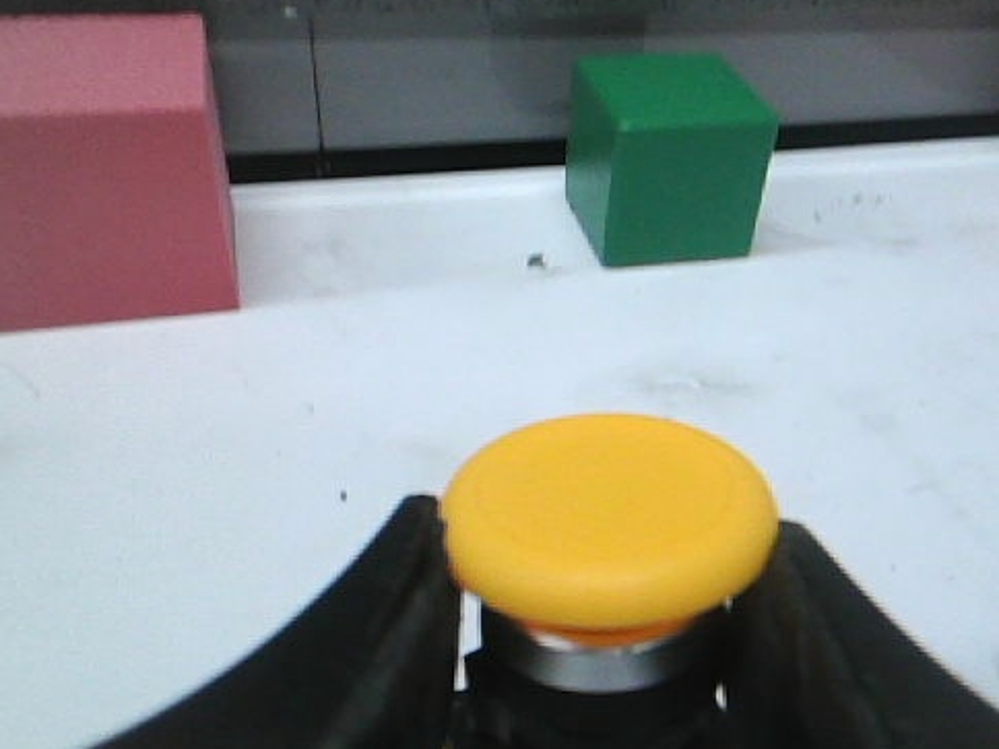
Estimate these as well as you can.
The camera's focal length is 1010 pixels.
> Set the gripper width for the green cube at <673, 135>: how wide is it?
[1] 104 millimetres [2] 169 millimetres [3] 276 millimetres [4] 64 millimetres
[4] 64 millimetres
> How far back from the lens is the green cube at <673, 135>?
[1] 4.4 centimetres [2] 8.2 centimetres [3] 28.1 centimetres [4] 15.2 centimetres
[3] 28.1 centimetres
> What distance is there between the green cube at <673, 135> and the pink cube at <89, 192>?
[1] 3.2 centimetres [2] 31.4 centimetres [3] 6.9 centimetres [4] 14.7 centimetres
[4] 14.7 centimetres
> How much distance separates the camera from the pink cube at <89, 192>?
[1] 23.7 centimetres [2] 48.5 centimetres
[1] 23.7 centimetres
